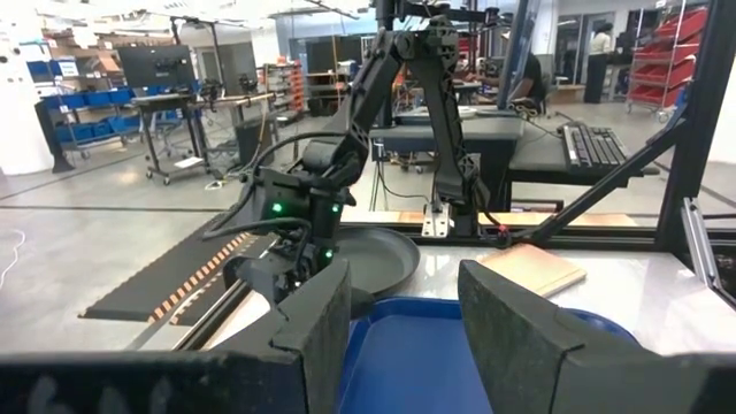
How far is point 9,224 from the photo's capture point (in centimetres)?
364.5

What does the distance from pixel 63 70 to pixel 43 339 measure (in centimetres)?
444.4

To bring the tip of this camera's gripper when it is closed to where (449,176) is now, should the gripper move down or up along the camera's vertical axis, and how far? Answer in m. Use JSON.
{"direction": "up", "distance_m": 0.083}

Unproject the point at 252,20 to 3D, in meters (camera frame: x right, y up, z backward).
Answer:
(-1.692, 2.718, -5.265)

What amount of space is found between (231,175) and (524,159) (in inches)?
162.12

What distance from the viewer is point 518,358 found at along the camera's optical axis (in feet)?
0.234

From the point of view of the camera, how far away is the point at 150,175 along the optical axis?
4930 mm

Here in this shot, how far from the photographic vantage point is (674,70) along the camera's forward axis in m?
4.538

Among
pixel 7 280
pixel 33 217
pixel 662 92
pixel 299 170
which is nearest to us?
pixel 299 170

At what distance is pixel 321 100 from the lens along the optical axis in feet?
18.872

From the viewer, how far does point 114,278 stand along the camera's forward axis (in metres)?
2.534

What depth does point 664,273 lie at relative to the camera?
632mm

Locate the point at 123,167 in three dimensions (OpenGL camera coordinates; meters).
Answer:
(-3.583, 0.633, -5.343)

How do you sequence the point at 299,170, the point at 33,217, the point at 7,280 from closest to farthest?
the point at 299,170, the point at 7,280, the point at 33,217

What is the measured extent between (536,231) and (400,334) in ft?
1.251

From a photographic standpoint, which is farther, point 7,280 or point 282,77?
point 282,77

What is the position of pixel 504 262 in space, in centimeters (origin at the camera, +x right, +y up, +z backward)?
(24.7, -9.6, -69.0)

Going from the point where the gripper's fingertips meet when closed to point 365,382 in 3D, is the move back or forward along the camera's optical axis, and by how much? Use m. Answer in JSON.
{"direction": "forward", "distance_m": 0.349}

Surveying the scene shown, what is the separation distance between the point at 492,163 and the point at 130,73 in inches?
180.59

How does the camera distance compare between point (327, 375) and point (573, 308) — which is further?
point (573, 308)

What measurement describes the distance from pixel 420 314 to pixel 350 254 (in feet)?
0.776

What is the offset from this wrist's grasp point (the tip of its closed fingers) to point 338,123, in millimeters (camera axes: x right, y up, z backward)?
(-52, 133, -375)

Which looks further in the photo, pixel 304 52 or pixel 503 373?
pixel 304 52

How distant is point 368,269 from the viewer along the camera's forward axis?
698mm

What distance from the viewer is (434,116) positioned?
2.047 ft

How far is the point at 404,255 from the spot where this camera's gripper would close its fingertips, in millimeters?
615

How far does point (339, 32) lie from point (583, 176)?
5351mm
